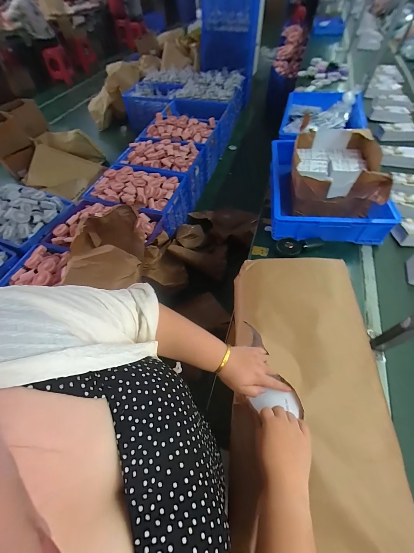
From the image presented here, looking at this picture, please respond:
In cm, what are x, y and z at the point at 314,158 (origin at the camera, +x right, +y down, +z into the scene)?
(47.0, -51.6, 102.4)

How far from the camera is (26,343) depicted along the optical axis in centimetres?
21.0

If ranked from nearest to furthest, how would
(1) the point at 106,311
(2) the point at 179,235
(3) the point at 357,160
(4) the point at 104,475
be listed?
1. (4) the point at 104,475
2. (1) the point at 106,311
3. (3) the point at 357,160
4. (2) the point at 179,235

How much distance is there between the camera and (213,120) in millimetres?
1943

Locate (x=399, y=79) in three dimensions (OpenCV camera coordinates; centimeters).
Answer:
(129.5, -132.2, 156.5)

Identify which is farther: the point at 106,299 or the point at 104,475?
the point at 106,299

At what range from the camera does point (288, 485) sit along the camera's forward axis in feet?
1.013

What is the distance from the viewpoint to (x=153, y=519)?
0.681 ft

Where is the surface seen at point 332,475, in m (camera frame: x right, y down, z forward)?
(0.214, 0.340, 0.399)

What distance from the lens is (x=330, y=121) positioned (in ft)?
4.206

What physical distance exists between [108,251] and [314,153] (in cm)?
102.9

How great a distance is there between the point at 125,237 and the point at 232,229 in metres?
0.781

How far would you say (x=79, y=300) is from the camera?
1.000ft

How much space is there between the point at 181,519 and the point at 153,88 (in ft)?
8.479

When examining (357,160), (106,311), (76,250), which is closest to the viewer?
(106,311)

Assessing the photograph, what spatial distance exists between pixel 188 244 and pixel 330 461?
4.289 ft

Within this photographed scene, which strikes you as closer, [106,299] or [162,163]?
[106,299]

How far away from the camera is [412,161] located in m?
1.050

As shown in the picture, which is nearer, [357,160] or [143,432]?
[143,432]

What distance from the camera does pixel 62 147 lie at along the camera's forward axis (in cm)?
175.6

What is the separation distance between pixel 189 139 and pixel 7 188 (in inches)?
49.50

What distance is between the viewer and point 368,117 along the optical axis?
1.297 metres

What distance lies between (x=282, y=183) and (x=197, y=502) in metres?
1.114
